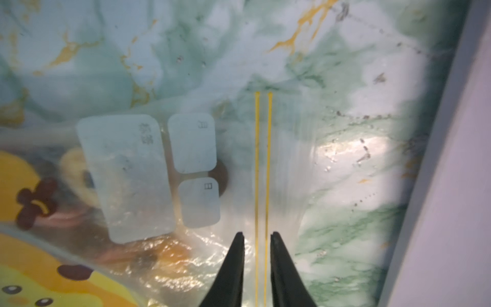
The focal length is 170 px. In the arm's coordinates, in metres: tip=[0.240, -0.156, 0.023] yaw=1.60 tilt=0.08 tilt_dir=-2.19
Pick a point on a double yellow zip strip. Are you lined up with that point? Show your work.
Double yellow zip strip: at (258, 94)
Spot straight below the gripper: (254, 224)
Gap right in the image ≈ 0.002 m
Gap up in the image ≈ 0.072 m
Image right, in the arm's axes = (cos(yaw), sin(yaw)) = (cos(1.60), sin(1.60)) = (-0.029, 1.000)
Image up, in the arm's axes = (-sin(yaw), cos(yaw)) = (-1.000, -0.029)
Move = gap right * image right + gap up * image up = 0.002 * (-0.029, 1.000) + 0.072 * (-1.000, -0.029) = (-0.072, 0.000) m
Goal = tip + move = (0.240, -0.156) + (-0.072, 0.000) = (0.168, -0.156) m
Length of the move = sqrt((-0.072)^2 + 0.000^2) = 0.072 m
Lined up (within 0.02 m)? 0.072 >= 0.02, so no
